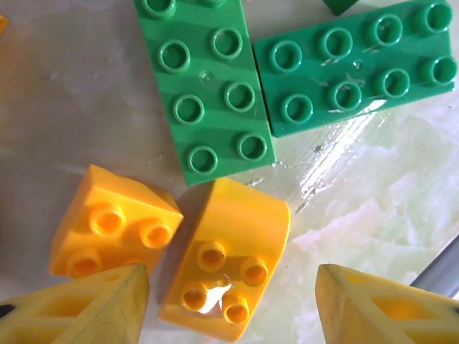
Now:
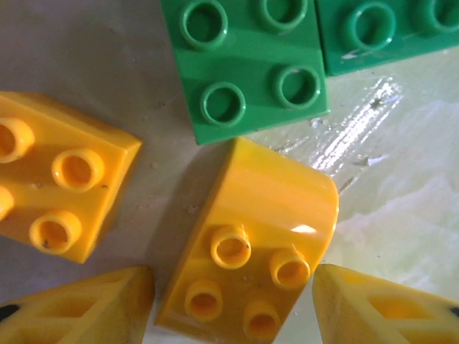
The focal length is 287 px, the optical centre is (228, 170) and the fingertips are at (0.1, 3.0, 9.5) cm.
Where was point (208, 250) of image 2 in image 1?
[195, 259]
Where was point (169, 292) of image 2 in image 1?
[168, 291]
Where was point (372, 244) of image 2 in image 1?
[324, 253]
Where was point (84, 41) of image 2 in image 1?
[107, 111]
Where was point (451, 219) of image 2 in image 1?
[383, 232]
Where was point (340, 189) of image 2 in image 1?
[295, 211]
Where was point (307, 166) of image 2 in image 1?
[269, 195]
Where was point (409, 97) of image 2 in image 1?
[342, 143]
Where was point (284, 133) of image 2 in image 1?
[251, 172]
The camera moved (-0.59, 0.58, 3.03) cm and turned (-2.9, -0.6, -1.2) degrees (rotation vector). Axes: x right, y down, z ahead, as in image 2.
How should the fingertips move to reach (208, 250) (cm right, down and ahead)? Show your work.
Match in image 1: (195, 259)
Lens distortion: small, but the shift is too small to rely on once the turn is undone
Estimated depth ≈ 7.2 cm
Right of the camera = (x - centre x) · depth / focal length = (208 - 228) · 7.2 / 287 = -0.5 cm
Down from the camera = (y - centre y) · depth / focal length = (250 - 170) · 7.2 / 287 = 2.0 cm
Offset = (right, down, depth) - fingertips = (-0.5, 2.0, 7.2) - (0.1, 3.0, 9.5) = (-0.6, -1.0, -2.3) cm
Would closing now pinch that exact spot? no
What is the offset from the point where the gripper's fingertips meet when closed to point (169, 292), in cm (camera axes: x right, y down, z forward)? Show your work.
Match in image 1: (168, 291)
Lens distortion: small
With the camera's turn undone = (168, 291) rotated by (2.9, 0.6, 1.2) degrees = (170, 273)
Disparity in y = 273 - 292 = -19 px
Pixels from centre = 273 - 170 = 103 px
Depth = (focal length · move down - pixels from centre · move ahead) / disparity = (287 · 0.58 - 103 · 3.03) / (-19) = (166.46 - 312.09) / (-19) = -145.63 / (-19) = 7.7 cm
Right of the camera = (x - centre x) · depth / focal length = (169 - 228) · 7.7 / 287 = -1.6 cm
Down from the camera = (y - centre y) · depth / focal length = (292 - 170) · 7.7 / 287 = 3.3 cm
Offset = (right, down, depth) - fingertips = (-1.6, 3.3, 7.7) - (0.1, 3.0, 9.5) = (-1.7, 0.3, -1.8) cm
Would closing now pinch that exact spot? yes
